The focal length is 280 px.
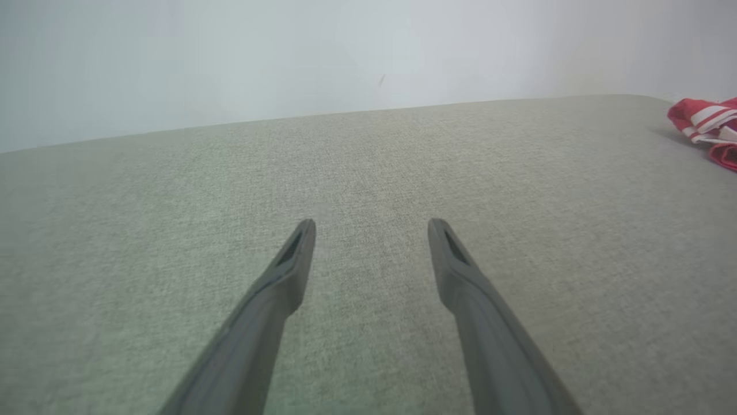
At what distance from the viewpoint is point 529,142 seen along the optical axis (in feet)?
0.779

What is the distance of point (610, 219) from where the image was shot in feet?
0.531

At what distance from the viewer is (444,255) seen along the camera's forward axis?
0.285 ft

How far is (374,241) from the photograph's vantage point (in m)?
0.144

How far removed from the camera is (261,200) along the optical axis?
167 mm

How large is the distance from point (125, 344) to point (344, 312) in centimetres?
8.4

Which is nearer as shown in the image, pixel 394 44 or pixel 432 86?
pixel 394 44

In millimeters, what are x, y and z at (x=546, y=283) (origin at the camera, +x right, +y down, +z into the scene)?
(83, 29, 128)

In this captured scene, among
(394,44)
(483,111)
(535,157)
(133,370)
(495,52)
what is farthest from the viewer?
(495,52)

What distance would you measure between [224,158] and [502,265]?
0.202 meters

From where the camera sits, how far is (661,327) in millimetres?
113

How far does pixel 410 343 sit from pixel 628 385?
82 millimetres

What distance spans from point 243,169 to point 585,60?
2.296 ft

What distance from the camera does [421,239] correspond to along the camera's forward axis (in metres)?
0.146

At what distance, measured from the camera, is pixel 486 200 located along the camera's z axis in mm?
172

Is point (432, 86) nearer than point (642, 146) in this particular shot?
No

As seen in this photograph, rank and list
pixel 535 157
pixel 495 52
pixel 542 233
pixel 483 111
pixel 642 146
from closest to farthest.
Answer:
pixel 542 233 < pixel 535 157 < pixel 642 146 < pixel 483 111 < pixel 495 52

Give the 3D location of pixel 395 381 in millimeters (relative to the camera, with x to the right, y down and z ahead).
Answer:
(10, 57, 98)

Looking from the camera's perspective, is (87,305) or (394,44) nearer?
(87,305)

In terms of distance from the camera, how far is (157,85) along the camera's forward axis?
1.211 ft

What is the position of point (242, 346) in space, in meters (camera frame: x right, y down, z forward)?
(-0.028, 0.028, 0.062)

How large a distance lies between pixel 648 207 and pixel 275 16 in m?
0.448

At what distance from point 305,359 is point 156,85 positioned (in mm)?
443
